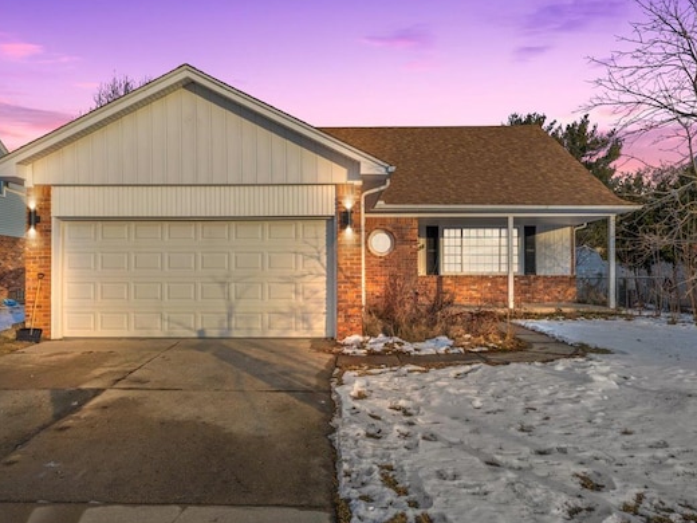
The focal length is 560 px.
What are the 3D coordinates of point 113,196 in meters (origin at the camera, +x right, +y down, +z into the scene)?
(-4.31, -1.19, 10.05)

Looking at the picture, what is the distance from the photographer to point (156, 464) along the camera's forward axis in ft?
14.8

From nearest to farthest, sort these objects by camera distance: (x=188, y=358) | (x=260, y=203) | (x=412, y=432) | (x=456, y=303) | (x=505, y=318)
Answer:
(x=412, y=432) < (x=188, y=358) < (x=260, y=203) < (x=505, y=318) < (x=456, y=303)

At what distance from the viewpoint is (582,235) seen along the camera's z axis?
27.3 meters

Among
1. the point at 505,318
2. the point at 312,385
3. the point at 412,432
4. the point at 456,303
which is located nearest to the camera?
the point at 412,432

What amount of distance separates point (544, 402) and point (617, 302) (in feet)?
42.2

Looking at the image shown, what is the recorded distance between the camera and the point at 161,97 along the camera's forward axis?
9.88 metres

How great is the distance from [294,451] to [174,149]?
680 centimetres

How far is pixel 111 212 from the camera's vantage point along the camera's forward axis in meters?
10.1

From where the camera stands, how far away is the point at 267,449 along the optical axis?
15.9 feet

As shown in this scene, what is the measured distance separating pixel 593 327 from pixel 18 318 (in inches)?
568

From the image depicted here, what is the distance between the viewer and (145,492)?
401 cm

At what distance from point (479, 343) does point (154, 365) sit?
17.8 ft

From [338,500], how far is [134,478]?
1.61 m

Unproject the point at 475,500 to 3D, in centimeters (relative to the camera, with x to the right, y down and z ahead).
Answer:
(85, 161, 381)

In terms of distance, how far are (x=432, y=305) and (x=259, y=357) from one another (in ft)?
14.2

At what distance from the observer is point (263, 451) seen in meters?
4.82

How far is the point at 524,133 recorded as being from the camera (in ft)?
64.5

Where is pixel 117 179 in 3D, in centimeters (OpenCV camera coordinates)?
(-420, -150, 996)

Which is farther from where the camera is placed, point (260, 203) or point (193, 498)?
point (260, 203)

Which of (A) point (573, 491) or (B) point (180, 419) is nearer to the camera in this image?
(A) point (573, 491)

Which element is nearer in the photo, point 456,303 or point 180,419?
point 180,419

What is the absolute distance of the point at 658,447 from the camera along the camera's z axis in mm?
4851
